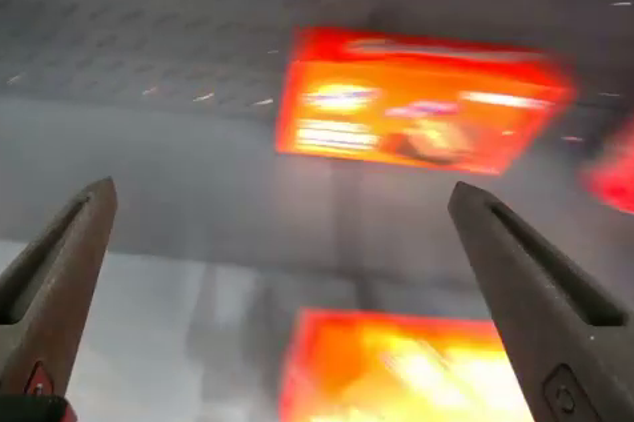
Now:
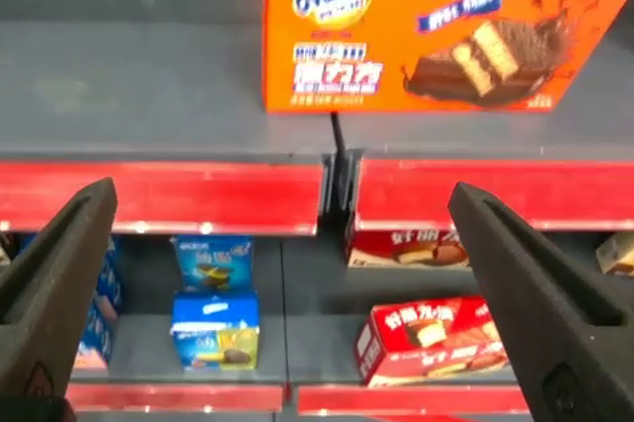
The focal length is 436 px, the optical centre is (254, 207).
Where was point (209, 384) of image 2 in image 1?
out of view
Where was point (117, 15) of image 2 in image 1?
[146, 251]
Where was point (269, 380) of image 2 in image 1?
out of view
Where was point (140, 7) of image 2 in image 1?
[168, 240]
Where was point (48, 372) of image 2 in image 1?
on the gripper
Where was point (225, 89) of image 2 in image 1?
[246, 388]
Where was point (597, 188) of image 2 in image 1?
out of view
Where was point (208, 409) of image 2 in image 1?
out of view
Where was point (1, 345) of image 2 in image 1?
on the gripper
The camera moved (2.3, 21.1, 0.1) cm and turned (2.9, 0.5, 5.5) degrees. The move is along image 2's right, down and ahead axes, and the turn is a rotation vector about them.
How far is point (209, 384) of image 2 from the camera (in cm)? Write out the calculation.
Same point in image 1: out of view, so can't triangulate
Depth by eye ~ 57.7 cm
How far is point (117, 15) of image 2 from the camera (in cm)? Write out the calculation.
Same point in image 1: (146, 251)
Lens distortion: small
Without the rotation = (146, 251) rotated by (-2.9, -0.5, -5.5) degrees = (147, 284)
Parallax in y = 284 - 15 = 269 px
Pixels from centre = 284 - 207 = 77 px
Depth = (focal length * move down - pixels from centre * move ahead) / parallax = (436 * 21.1 - 77 * 0.1) / 269 = (9199.6 - 7.7) / 269 = 9191.9 / 269 = 34.2 cm
